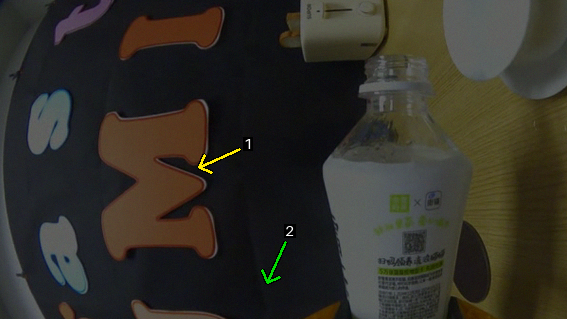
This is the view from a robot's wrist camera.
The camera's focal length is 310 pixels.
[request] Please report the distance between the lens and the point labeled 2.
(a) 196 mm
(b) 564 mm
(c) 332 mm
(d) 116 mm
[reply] b
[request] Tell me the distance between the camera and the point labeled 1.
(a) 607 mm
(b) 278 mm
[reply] a
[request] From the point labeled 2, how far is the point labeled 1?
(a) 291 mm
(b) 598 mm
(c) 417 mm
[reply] a
